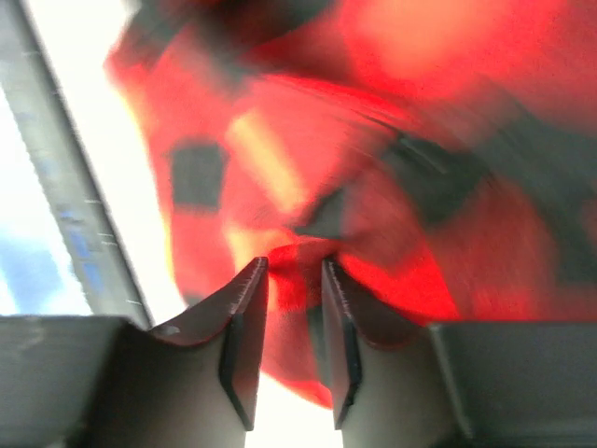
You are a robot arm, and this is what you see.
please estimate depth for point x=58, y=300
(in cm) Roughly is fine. 42 centimetres
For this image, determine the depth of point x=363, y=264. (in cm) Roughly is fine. 12 centimetres
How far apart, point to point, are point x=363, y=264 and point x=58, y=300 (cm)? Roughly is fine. 43 centimetres
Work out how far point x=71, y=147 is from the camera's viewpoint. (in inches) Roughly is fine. 11 inches
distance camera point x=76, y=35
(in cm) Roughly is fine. 24 centimetres
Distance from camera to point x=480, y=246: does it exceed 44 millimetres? Yes
